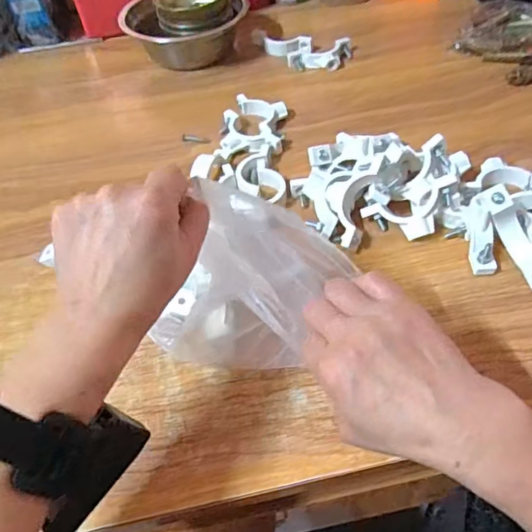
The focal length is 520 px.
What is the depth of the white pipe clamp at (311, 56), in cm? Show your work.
Edge pixels: (264, 50), (353, 52)
Physical size ~ 11.9 cm
Size in pixels = sqrt((353 - 264)**2 + (52 - 50)**2) = 89 px
Distance = focal length * physical size / size in pixels = 520 * 11.9 / 89 = 69.5 cm
